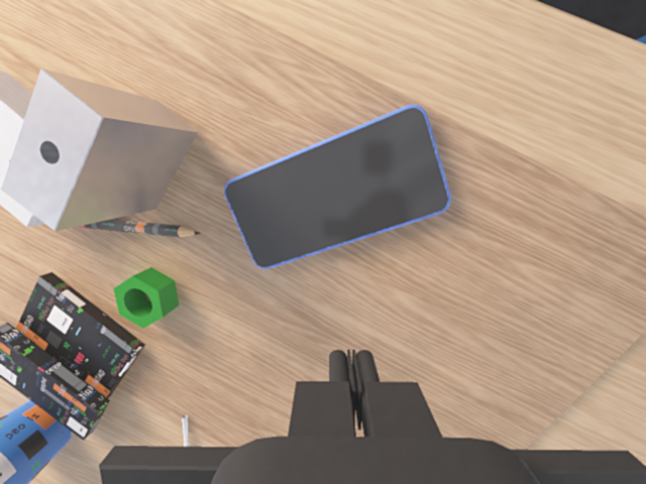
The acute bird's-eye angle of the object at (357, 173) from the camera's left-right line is 21 deg.
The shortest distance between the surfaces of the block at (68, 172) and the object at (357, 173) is 1.5 in.
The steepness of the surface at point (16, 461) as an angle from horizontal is 85 deg.
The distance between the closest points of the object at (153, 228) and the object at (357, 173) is 1.2 in.
